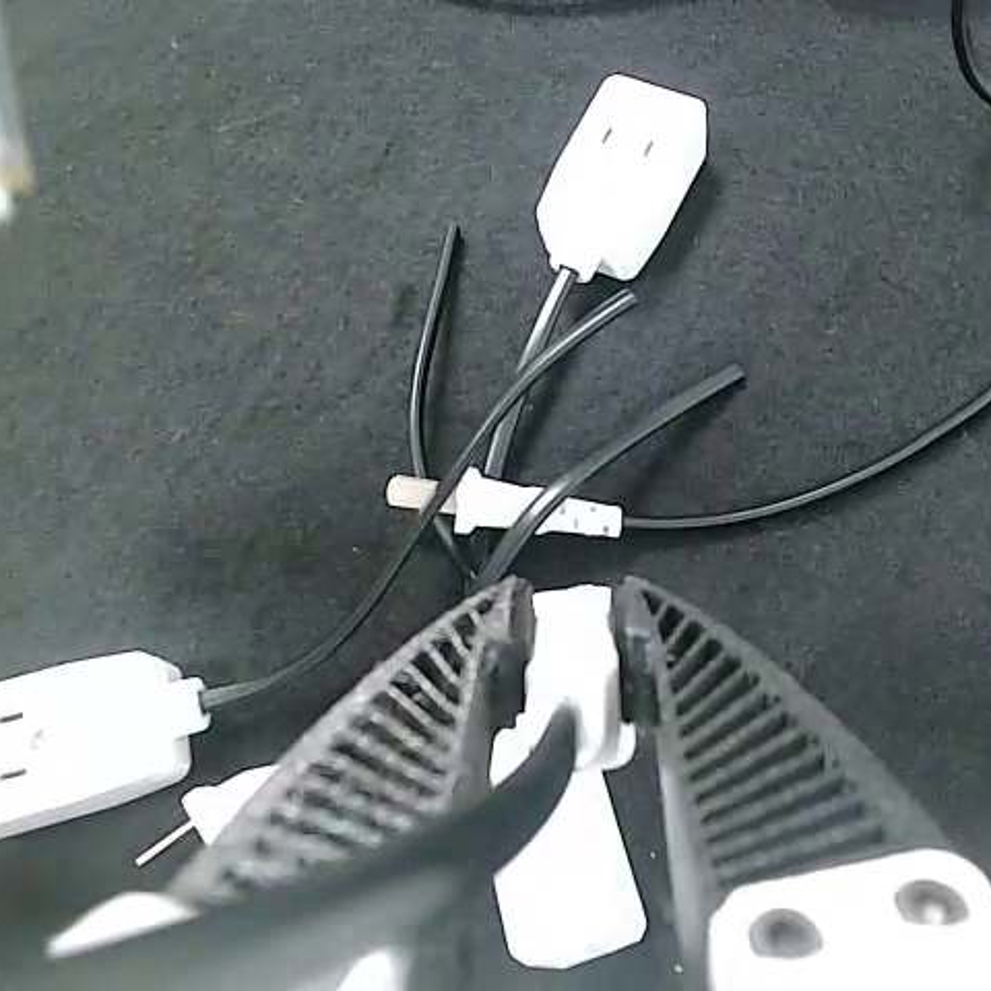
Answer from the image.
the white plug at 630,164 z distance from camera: 0.238 metres.
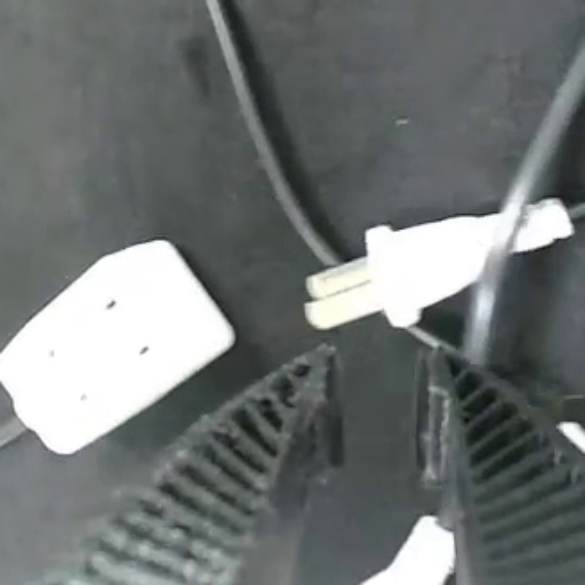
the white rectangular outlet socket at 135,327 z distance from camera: 0.174 metres.
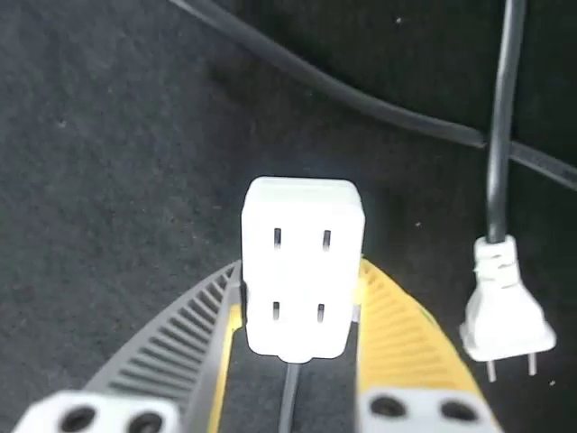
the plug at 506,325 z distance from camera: 0.117 metres.
